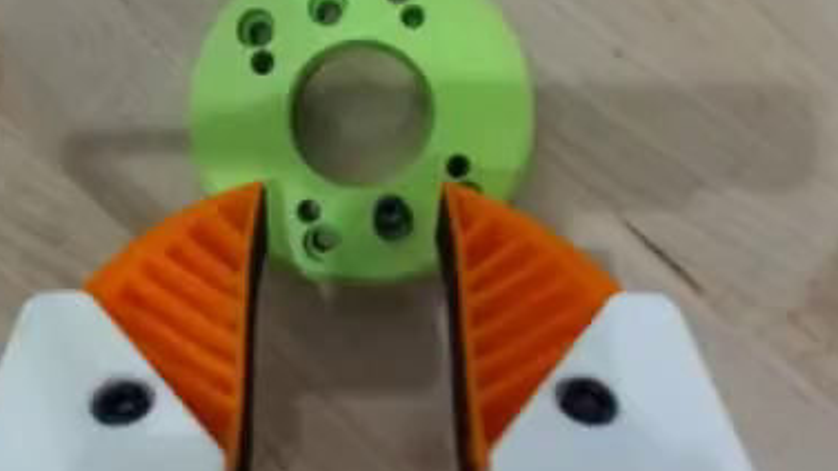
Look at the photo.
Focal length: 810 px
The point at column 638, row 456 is 14.1 centimeters above the table.
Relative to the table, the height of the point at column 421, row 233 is 2.0 centimeters.
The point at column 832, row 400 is 0.0 centimeters above the table.
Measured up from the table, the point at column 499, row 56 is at 1.9 centimeters.
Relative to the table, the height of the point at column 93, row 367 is 13.1 centimeters.
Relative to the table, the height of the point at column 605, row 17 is 0.0 centimeters.
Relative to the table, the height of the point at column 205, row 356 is 12.3 centimeters.
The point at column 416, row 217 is 2.0 centimeters above the table.
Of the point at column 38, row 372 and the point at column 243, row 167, the point at column 38, row 372 is higher.
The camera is 22.9 centimeters above the table.
